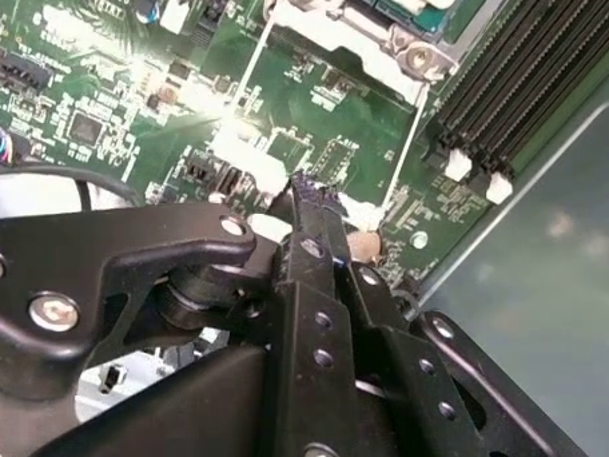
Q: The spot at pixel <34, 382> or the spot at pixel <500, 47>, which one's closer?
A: spot at pixel <34, 382>
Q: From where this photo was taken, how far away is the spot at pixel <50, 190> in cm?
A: 23.1
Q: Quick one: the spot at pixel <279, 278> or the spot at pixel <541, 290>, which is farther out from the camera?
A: spot at pixel <541, 290>
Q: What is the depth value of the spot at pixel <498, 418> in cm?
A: 10.2
